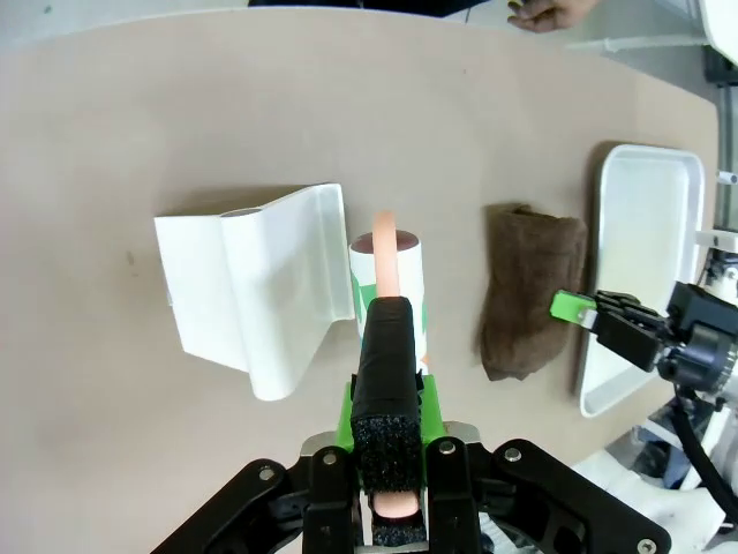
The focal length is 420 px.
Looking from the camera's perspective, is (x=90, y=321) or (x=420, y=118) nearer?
(x=90, y=321)

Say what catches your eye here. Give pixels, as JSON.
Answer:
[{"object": "roller", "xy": [386, 278]}]

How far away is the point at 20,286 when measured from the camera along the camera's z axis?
22.1cm

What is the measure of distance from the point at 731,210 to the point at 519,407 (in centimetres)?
312.4

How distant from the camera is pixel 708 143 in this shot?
21.52 inches

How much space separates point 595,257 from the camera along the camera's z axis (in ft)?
1.45

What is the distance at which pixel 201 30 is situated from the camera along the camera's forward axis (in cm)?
22.7

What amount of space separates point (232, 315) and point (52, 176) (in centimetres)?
16.5

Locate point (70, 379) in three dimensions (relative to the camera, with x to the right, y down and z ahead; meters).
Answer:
(-0.235, 0.062, 0.256)

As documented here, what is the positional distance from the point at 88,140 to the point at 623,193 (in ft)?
1.84

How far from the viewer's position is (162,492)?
1.034ft

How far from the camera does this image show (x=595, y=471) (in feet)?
2.46

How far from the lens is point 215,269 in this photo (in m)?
0.23

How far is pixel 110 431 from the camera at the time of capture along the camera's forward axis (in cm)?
28.1

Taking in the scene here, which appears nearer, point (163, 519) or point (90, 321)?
point (90, 321)

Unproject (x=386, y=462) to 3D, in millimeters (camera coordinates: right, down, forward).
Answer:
(3, 47, 115)

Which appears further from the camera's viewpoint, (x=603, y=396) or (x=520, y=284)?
(x=603, y=396)

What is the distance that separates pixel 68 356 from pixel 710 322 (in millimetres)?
502
